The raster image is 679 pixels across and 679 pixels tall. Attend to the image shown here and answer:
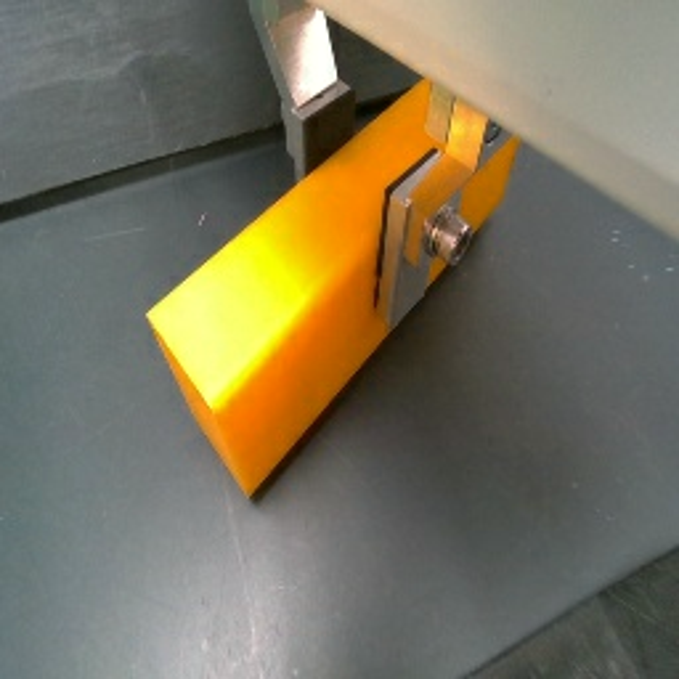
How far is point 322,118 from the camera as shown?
0.430ft

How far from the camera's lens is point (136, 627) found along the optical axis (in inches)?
5.04

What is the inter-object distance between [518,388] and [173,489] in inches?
5.24

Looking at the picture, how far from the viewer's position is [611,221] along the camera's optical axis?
0.202m

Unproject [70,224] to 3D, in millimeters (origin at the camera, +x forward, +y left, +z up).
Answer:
(208, 132, 45)

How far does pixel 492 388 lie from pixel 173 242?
15.3 cm

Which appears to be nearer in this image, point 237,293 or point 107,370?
point 237,293

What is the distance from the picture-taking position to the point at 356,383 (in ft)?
0.541

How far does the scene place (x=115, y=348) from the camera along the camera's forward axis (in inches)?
6.86

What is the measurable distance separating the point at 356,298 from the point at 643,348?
0.129 metres

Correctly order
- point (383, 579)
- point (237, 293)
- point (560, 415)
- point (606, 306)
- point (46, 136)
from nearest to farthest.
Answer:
1. point (237, 293)
2. point (383, 579)
3. point (560, 415)
4. point (606, 306)
5. point (46, 136)

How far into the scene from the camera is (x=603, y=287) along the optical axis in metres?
0.184

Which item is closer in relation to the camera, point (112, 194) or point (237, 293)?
point (237, 293)

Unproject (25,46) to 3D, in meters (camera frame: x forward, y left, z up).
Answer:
(0.196, 0.146, 0.106)

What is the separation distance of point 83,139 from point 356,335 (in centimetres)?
16.8

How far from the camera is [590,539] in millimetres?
137

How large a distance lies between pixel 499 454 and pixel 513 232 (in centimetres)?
9.0

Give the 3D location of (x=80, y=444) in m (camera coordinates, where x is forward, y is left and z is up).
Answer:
(0.155, 0.095, -0.029)

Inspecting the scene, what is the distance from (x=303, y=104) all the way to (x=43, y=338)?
0.446 feet

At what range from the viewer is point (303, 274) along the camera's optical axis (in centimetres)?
11.4

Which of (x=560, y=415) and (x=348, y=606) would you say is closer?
(x=348, y=606)

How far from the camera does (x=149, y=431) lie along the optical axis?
157mm

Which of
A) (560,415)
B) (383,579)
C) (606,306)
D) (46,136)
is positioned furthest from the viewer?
(46,136)
